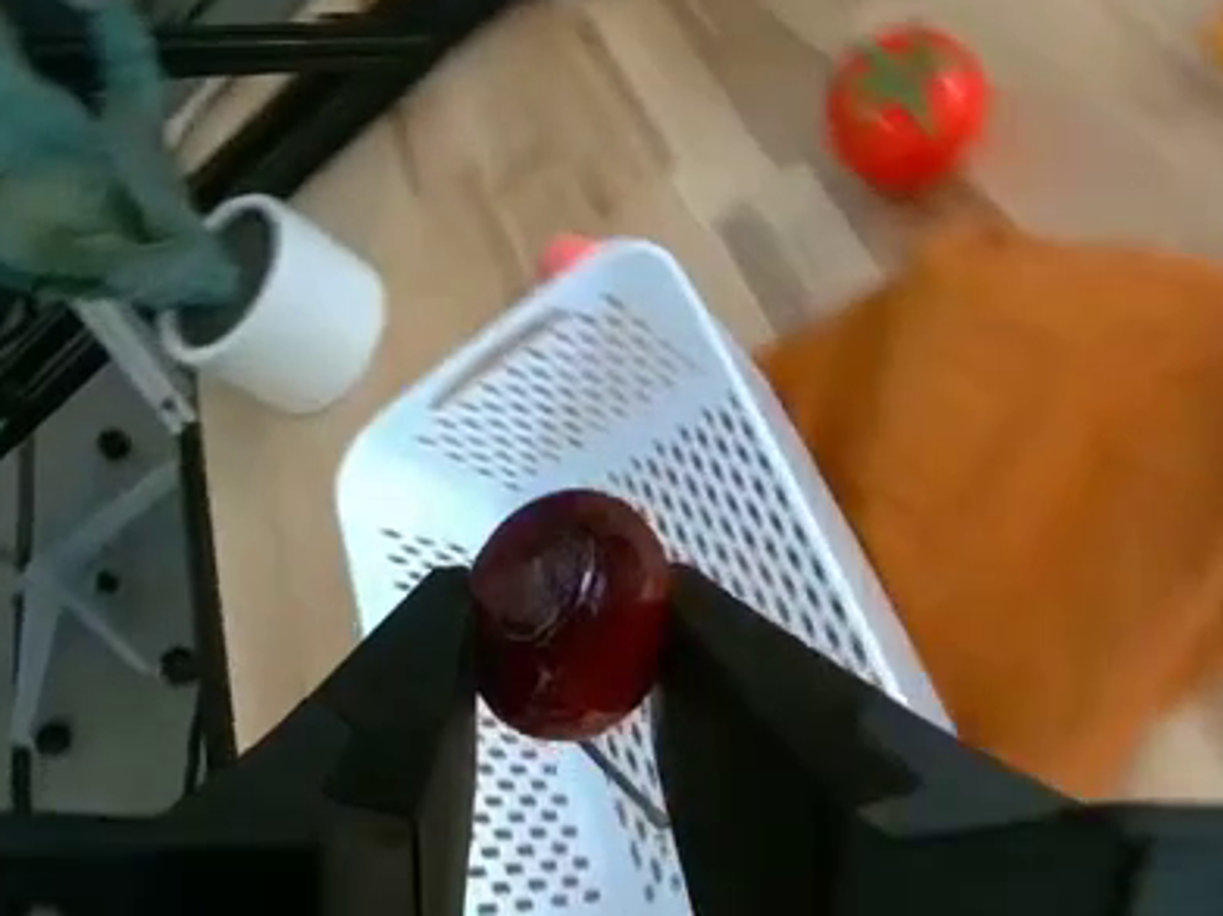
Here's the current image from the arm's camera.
Q: Can I get the width of the red cherry at (x=570, y=573)?
A: Around 1.8 cm
Q: What distance is the red cherry at (x=570, y=573) from the camera at?
A: Around 9.2 cm
